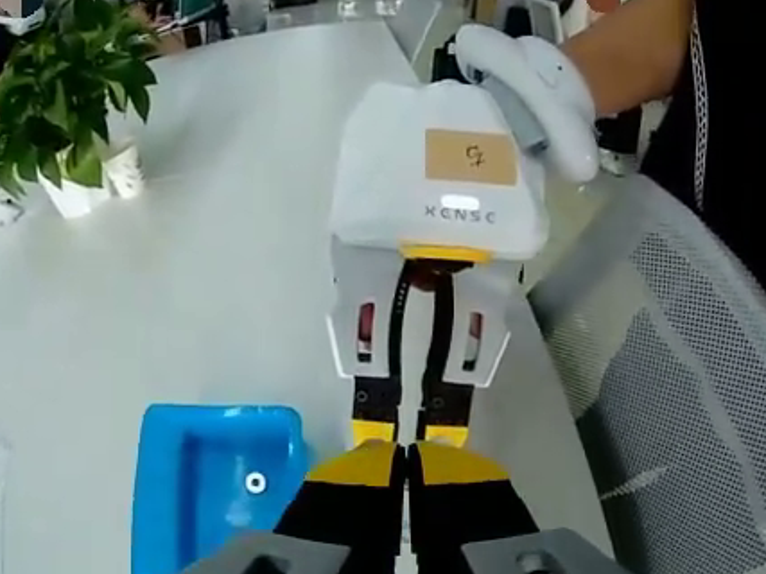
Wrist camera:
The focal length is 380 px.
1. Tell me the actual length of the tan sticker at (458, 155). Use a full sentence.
In real life, the tan sticker at (458, 155) is about 2.5 cm long.
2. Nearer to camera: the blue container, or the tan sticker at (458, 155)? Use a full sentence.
The blue container and the tan sticker at (458, 155) differ in depth, and the closer of them is the tan sticker.
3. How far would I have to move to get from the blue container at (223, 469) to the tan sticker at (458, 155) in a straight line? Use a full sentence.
The direct distance between the blue container at (223, 469) and the tan sticker at (458, 155) works out to 27.5 cm.
